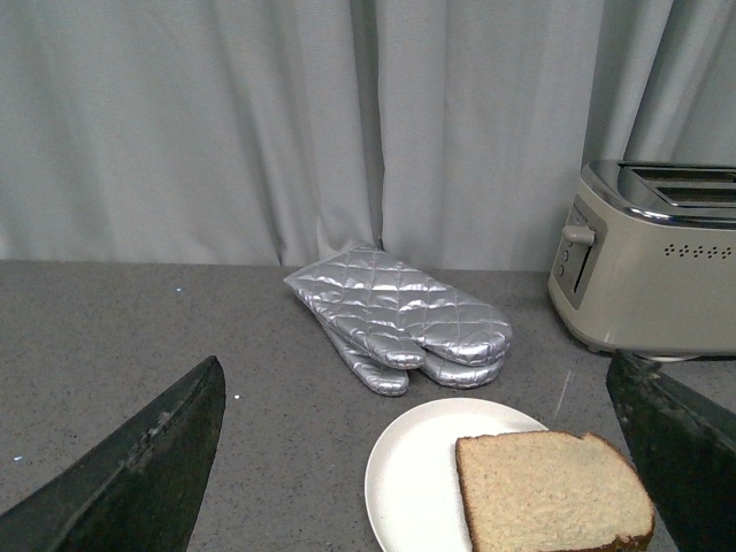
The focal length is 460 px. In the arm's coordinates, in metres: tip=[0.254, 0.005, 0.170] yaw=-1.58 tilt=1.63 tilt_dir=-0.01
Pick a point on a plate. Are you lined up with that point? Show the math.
Plate: at (408, 476)
Where the gripper would land if lowered vertically: below the image
Offset right in the image ≈ 0.033 m
Offset up in the image ≈ 0.195 m
Image right, in the arm's axes = (cos(yaw), sin(yaw)) = (cos(-1.58), sin(-1.58)) = (-0.009, -1.000)
Image up, in the arm's axes = (-sin(yaw), cos(yaw)) = (1.000, -0.009)
Move = offset right × image right + offset up × image up = 0.033 × (-0.009, -1.000) + 0.195 × (1.000, -0.009) = (0.195, -0.035) m
Goal = tip + move = (0.254, 0.005) + (0.195, -0.035) = (0.449, -0.030) m
Length of the move = √(0.195² + (-0.035)²) = 0.198 m
Lined up (within 0.02 m)? 0.198 ≥ 0.02, so no
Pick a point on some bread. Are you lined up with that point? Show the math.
Bread: at (551, 496)
Where the gripper would land if lowered vertically: below the image
Offset right in the image ≈ 0.140 m
Offset up in the image ≈ 0.159 m
Image right, in the arm's axes = (cos(yaw), sin(yaw)) = (cos(-1.58), sin(-1.58)) = (-0.009, -1.000)
Image up, in the arm's axes = (-sin(yaw), cos(yaw)) = (1.000, -0.009)
Move = offset right × image right + offset up × image up = 0.140 × (-0.009, -1.000) + 0.159 × (1.000, -0.009) = (0.158, -0.141) m
Goal = tip + move = (0.254, 0.005) + (0.158, -0.141) = (0.412, -0.136) m
Length of the move = √(0.158² + (-0.141)²) = 0.212 m
Lined up (within 0.02 m)? 0.212 ≥ 0.02, so no
